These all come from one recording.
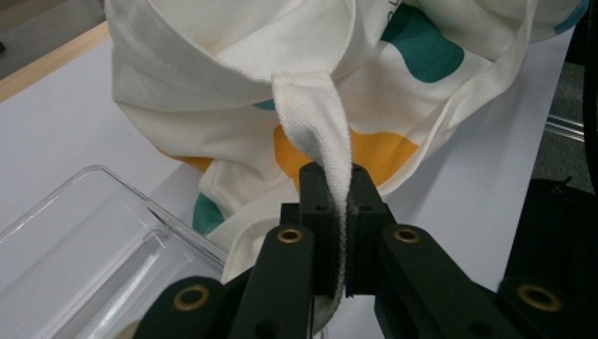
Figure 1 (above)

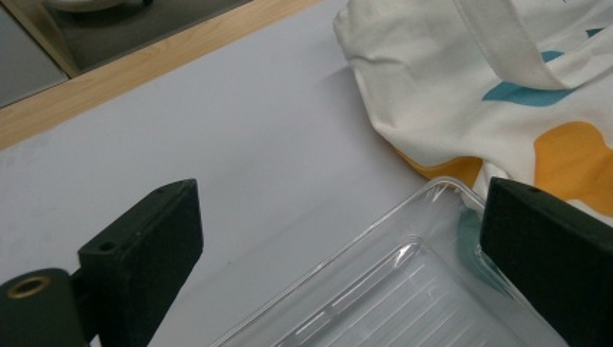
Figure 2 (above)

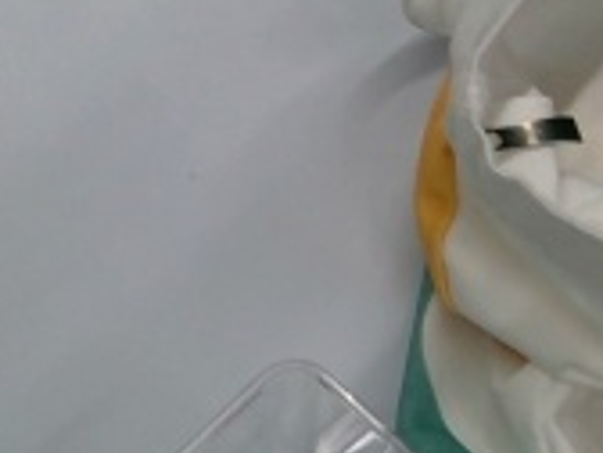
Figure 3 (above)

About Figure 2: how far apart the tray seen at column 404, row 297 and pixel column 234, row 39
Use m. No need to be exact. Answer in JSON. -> {"result_m": 0.34}
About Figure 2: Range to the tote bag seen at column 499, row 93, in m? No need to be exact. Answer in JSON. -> {"result_m": 0.22}
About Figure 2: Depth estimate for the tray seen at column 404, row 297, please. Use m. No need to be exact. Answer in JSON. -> {"result_m": 0.19}
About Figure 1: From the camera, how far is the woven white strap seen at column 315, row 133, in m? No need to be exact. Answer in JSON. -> {"result_m": 0.10}
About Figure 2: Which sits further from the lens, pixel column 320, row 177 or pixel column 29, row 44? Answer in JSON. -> {"result": "pixel column 29, row 44"}
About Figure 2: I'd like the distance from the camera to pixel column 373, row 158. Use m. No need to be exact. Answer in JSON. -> {"result_m": 0.25}
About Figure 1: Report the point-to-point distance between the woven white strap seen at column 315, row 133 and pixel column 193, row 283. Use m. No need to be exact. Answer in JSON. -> {"result_m": 0.06}
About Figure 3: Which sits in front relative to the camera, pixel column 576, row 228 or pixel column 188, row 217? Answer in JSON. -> {"result": "pixel column 576, row 228"}
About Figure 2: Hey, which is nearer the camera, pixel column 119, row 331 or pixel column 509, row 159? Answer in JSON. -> {"result": "pixel column 119, row 331"}
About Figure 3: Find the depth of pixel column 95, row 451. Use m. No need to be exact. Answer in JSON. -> {"result_m": 0.25}
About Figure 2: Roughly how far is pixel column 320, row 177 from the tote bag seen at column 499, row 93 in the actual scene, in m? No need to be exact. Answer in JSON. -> {"result_m": 0.14}
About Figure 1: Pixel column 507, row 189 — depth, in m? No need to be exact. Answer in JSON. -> {"result_m": 0.22}
